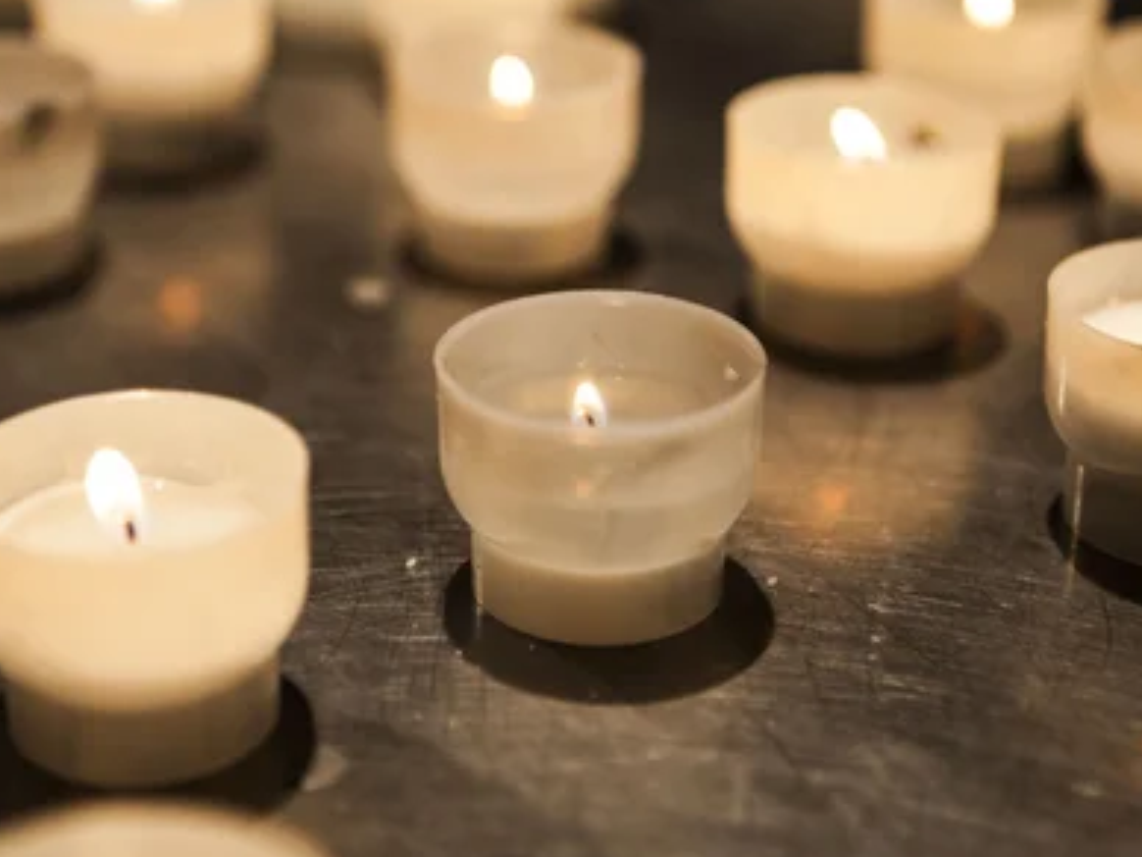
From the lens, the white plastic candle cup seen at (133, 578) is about 494mm away.
